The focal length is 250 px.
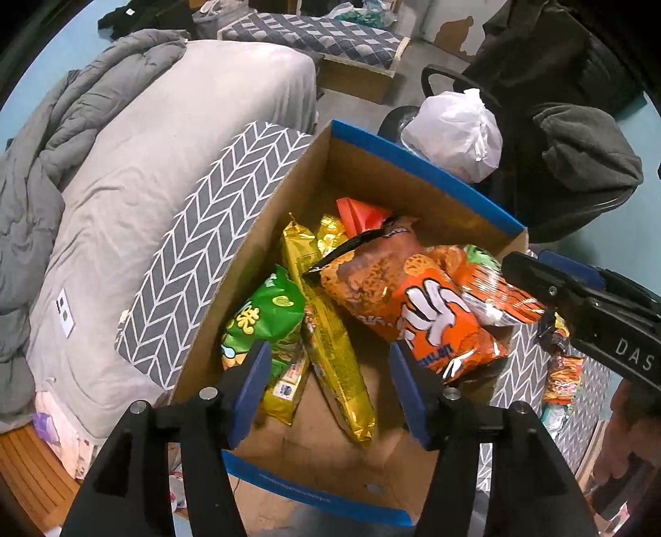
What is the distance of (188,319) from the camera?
255 millimetres

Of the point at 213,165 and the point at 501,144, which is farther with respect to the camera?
the point at 501,144

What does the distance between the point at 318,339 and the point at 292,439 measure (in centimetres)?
13.4

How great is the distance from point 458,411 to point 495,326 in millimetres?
151

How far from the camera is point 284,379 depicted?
0.225m

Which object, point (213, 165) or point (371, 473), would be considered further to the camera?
point (213, 165)

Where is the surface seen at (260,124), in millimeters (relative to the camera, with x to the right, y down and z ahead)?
(-103, -232, 323)

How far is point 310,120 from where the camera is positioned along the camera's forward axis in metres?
1.047

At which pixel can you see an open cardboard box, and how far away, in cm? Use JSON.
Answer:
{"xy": [413, 159], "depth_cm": 20.3}

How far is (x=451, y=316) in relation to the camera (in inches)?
5.84

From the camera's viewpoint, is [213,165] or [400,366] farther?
[213,165]

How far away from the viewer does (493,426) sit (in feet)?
0.199

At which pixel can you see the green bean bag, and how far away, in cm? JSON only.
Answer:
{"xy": [265, 314], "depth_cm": 18.7}

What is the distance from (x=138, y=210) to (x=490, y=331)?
780 millimetres

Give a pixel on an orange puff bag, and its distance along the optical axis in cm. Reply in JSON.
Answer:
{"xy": [434, 318], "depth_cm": 15.1}

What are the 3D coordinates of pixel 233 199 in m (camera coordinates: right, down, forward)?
(-0.120, -0.099, 0.292)

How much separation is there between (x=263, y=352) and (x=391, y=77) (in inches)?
58.83

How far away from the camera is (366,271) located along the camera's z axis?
0.604 feet

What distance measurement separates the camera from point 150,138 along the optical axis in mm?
580

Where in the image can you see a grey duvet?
[72, 117]

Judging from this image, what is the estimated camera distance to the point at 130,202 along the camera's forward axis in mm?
532
